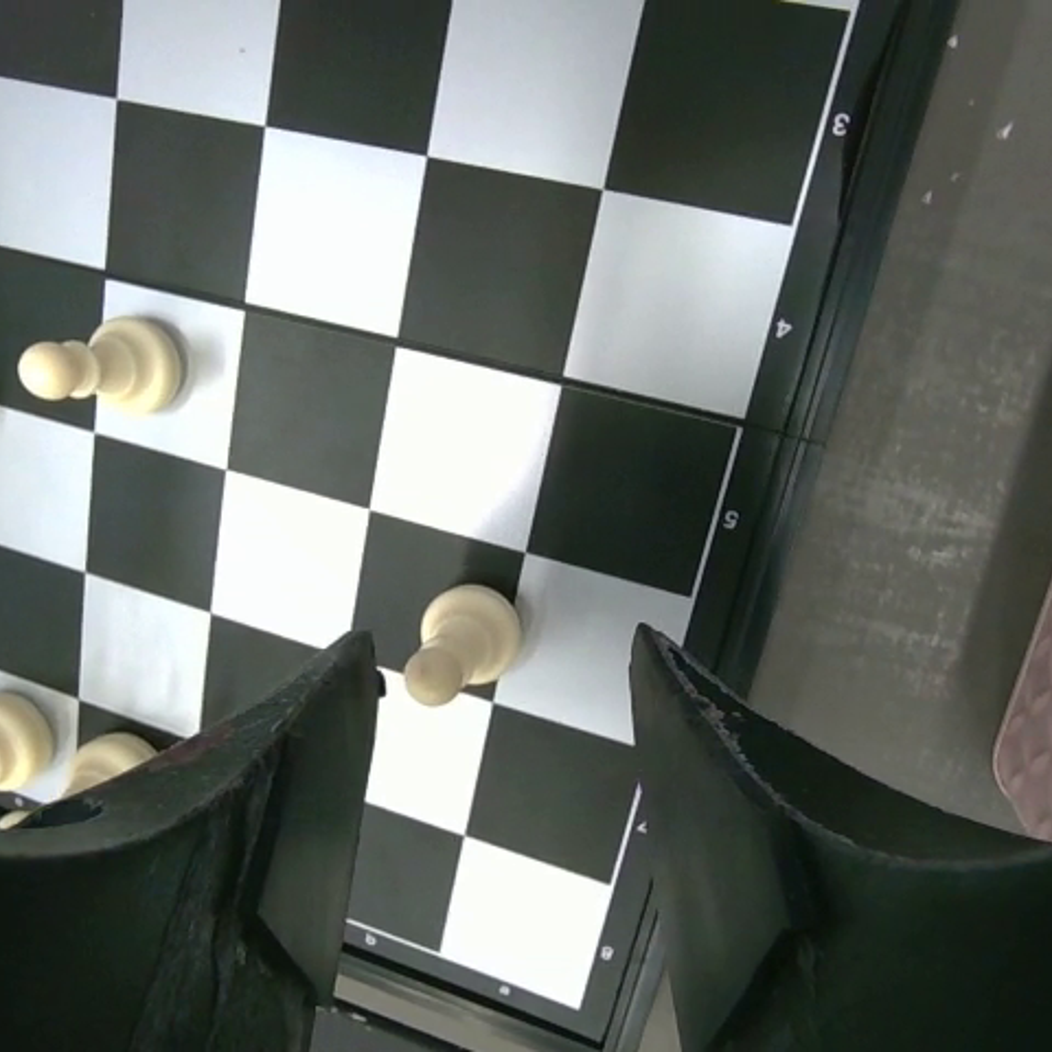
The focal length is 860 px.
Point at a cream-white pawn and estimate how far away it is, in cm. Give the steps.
Pixel: (128, 362)
Edges: (18, 366), (183, 366)
Size in the image = 183 − 18 = 165 px
Actual size ≈ 3.3 cm
Distance from the camera = focal length × actual size / size in the image = 860 × 3.3 / 165 = 17.2 cm
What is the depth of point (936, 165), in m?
0.164
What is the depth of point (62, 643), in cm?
21.6
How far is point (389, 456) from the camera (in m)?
0.182
